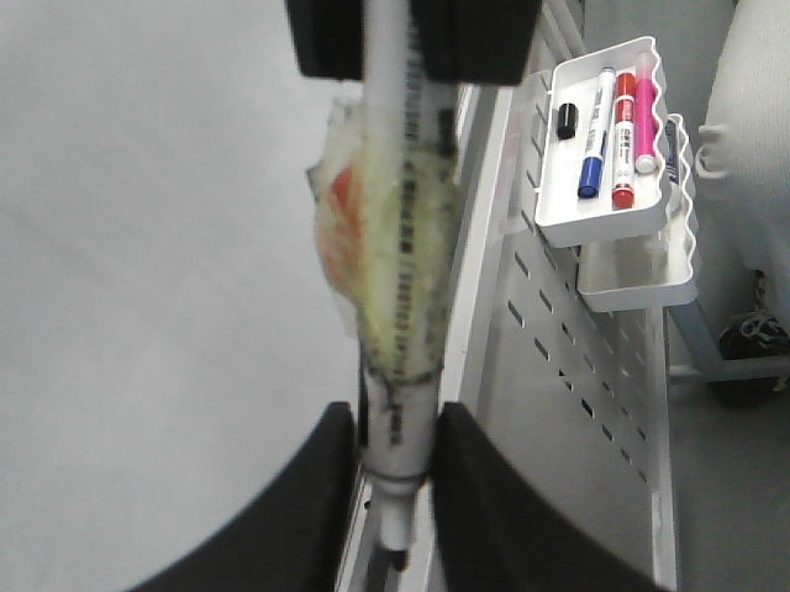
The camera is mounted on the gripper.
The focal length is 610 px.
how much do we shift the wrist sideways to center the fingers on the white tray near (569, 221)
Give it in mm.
right: 128 mm
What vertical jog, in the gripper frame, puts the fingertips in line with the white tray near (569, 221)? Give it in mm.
down: 46 mm
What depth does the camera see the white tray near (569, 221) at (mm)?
roughly 431 mm
